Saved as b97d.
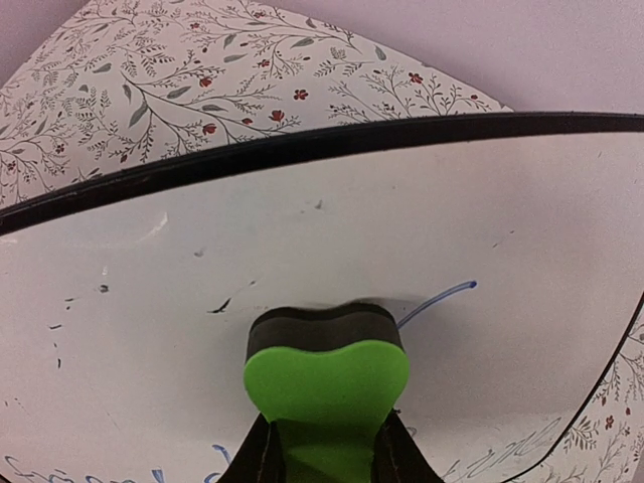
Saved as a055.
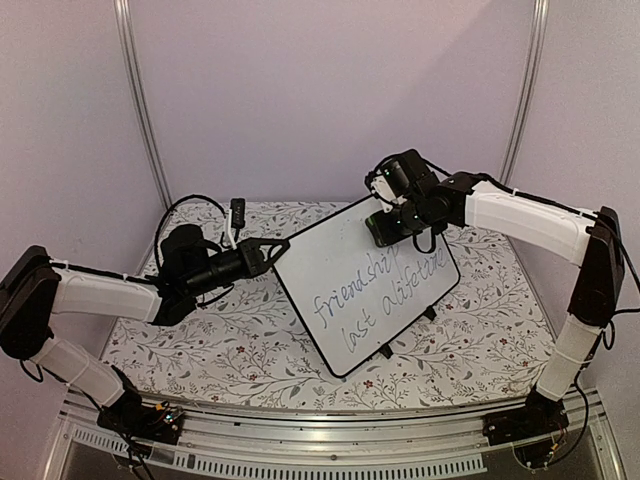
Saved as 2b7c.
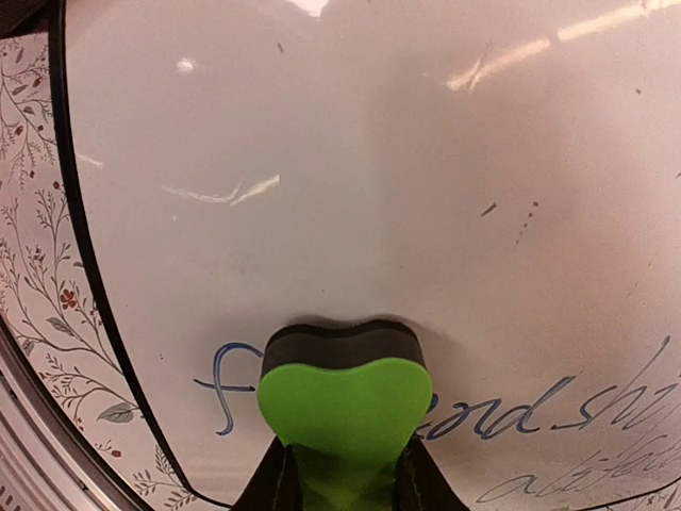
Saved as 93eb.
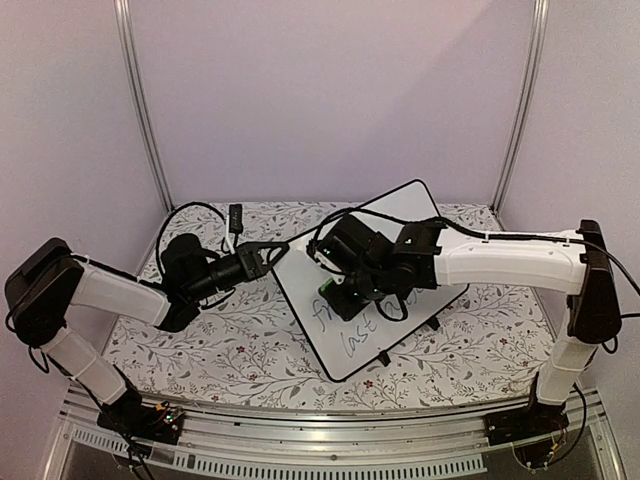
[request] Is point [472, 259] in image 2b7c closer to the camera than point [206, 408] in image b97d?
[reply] Yes.
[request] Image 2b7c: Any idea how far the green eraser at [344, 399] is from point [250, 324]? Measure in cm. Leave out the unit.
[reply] 3.4
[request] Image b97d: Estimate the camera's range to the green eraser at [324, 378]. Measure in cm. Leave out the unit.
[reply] 7.1
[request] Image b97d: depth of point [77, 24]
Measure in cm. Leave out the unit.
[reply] 40.5
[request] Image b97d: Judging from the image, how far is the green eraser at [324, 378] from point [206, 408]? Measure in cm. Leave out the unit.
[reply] 5.3
